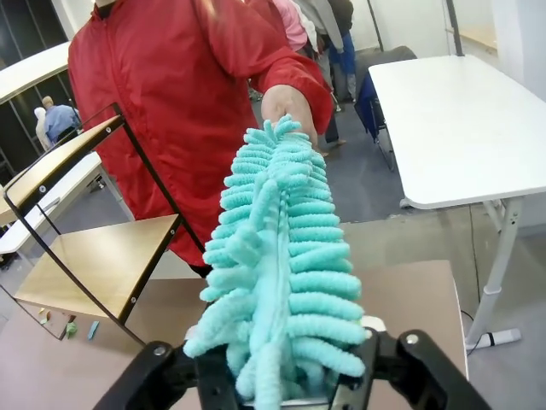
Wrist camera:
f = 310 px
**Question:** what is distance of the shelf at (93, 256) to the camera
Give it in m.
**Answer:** Approximately 0.465 metres

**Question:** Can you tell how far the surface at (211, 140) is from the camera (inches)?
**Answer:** Approximately 21.9 inches

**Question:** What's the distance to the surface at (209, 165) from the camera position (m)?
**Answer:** Approximately 0.579 metres

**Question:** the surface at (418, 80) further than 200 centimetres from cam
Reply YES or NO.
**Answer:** NO

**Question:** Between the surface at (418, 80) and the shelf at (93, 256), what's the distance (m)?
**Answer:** Approximately 1.239 metres

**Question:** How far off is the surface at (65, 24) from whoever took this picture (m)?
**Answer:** Approximately 4.198 metres

